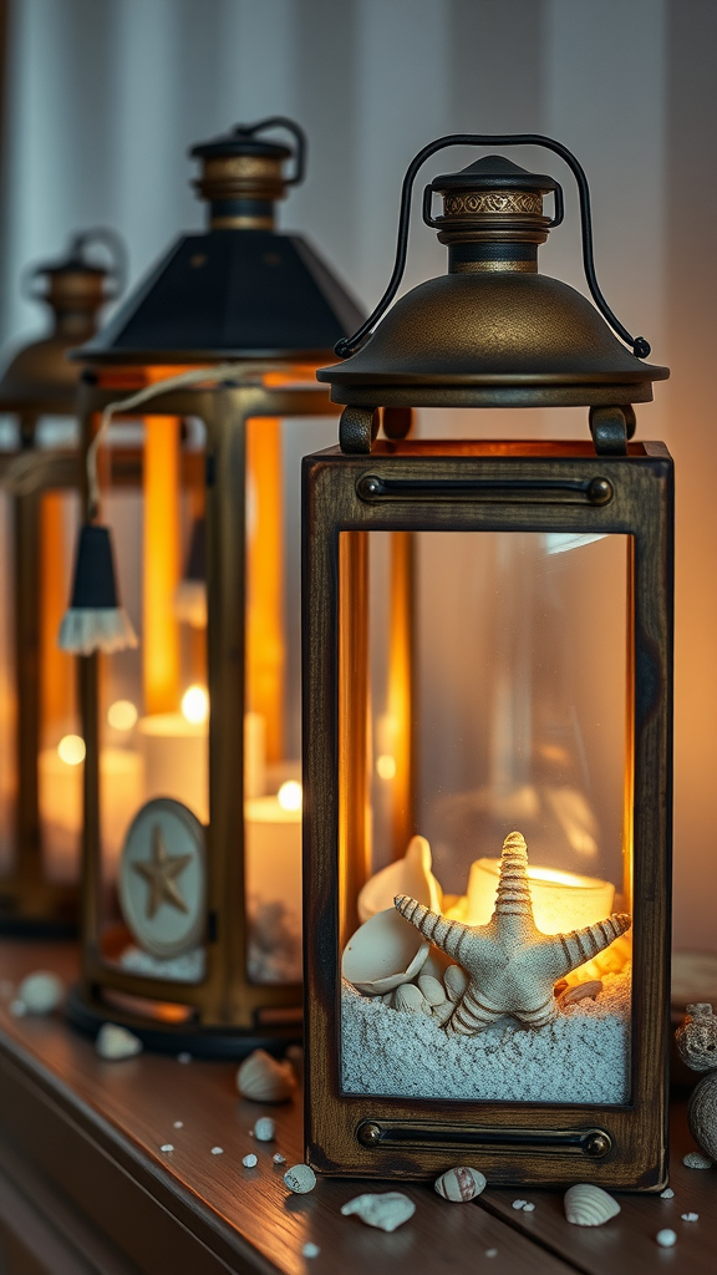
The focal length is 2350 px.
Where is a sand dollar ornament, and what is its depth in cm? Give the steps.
Position in the image: (163, 879)
Edge pixels: (163, 797), (164, 958)
Size in pixels = √((164 − 163)² + (958 − 797)²) = 161 px
Actual size ≈ 6.8 cm
Distance = focal length × actual size ÷ size in pixels = 2350 × 6.8 ÷ 161 = 99.3 cm
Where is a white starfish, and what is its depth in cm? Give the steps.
Position in the image: (509, 950)
Edge pixels: (448, 955), (629, 924)
Size in pixels = √((629 − 448)² + (955 − 924)²) = 184 px
Actual size ≈ 6.5 cm
Distance = focal length × actual size ÷ size in pixels = 2350 × 6.5 ÷ 184 = 83.0 cm
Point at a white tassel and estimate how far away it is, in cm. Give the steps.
Position in the image: (96, 630)
Edge pixels: (60, 631), (135, 631)
Size in pixels = 135 − 60 = 75 px
Actual size ≈ 3.1 cm
Distance = focal length × actual size ÷ size in pixels = 2350 × 3.1 ÷ 75 = 97.1 cm
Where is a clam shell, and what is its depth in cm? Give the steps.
Position in the image: (402, 882)
Edge pixels: (359, 910), (430, 863)
Size in pixels = √((430 − 359)² + (910 − 863)²) = 85 px
Actual size ≈ 3.1 cm
Distance = focal length × actual size ÷ size in pixels = 2350 × 3.1 ÷ 85 = 85.7 cm
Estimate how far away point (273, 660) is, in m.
1.073
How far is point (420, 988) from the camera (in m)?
0.847
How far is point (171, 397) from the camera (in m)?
0.967
